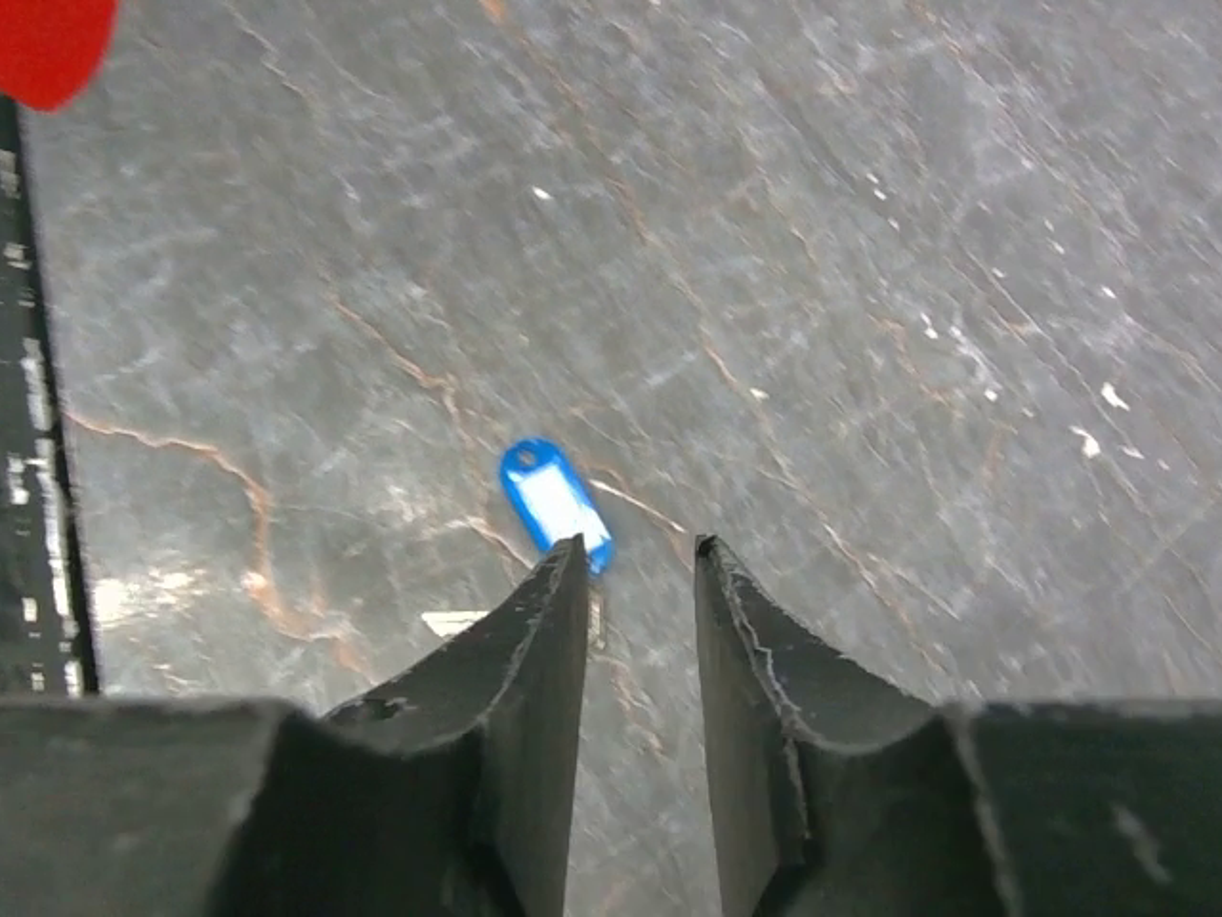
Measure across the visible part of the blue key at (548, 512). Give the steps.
Actual size ≈ 2.3 cm
Edge pixels: (523, 527), (588, 490)
Apparent size = √((588 - 523)² + (527 - 490)²) = 75 px
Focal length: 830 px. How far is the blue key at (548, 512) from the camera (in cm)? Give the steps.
Depth = focal length · actual size / apparent size = 830 · 2.3 / 75 = 25.5 cm
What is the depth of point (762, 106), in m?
0.33
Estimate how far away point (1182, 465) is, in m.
0.31
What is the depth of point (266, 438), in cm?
25.1
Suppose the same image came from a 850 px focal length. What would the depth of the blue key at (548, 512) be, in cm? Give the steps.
Depth = focal length · actual size / apparent size = 850 · 2.3 / 75 = 26.1 cm
